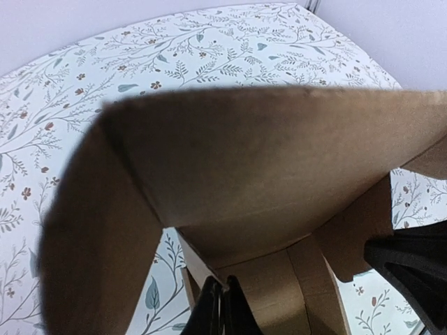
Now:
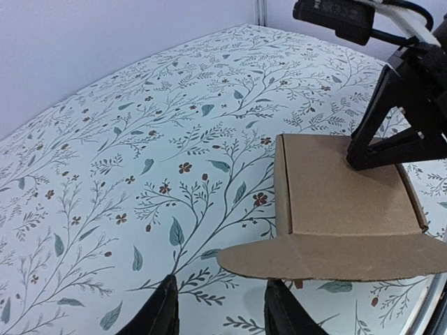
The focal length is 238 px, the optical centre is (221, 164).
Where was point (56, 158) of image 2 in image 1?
[37, 141]
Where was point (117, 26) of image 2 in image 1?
out of view
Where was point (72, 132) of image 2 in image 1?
[61, 106]
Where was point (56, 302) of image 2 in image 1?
[32, 324]
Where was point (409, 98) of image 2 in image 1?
moved
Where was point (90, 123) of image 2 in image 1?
[82, 99]
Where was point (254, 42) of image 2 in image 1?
[298, 36]
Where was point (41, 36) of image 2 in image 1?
out of view
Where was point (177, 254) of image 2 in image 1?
[150, 318]
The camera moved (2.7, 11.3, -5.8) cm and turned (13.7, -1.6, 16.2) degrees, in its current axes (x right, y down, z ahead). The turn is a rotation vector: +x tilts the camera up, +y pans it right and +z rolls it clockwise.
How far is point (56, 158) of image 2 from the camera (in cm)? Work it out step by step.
In image 1: (37, 141)
Lens distortion: too large to triangulate
Depth by eye ≈ 32.2 cm
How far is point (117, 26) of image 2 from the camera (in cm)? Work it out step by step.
In image 1: out of view, so can't triangulate
Depth by eye ≈ 48.7 cm
